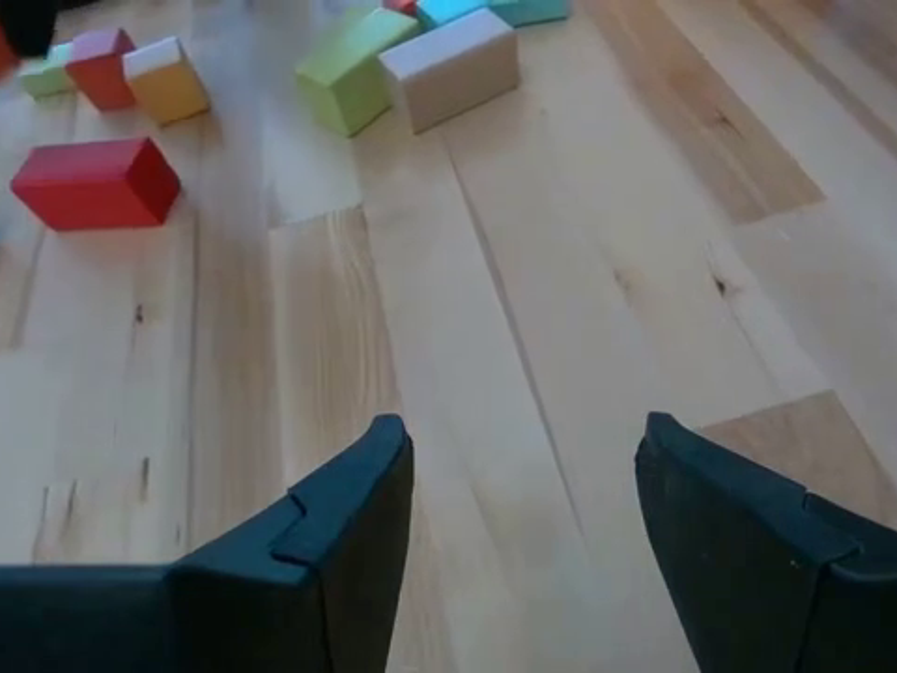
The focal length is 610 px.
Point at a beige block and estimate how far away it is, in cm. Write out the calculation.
Location: (451, 68)
Opposite edges: (390, 96), (515, 42)
Apparent size = sqrt((515 - 390)^2 + (96 - 42)^2) = 136 px
True size ≈ 6.4 cm
Distance = focal length * true size / apparent size = 610 * 6.4 / 136 = 28.7 cm
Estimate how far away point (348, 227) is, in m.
0.27
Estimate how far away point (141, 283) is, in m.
0.27
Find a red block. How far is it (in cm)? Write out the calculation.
Location: (94, 186)
Opposite edges: (93, 143), (97, 229)
Apparent size = sqrt((97 - 93)^2 + (229 - 143)^2) = 86 px
True size ≈ 3.9 cm
Distance = focal length * true size / apparent size = 610 * 3.9 / 86 = 27.7 cm
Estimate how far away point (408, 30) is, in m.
0.29
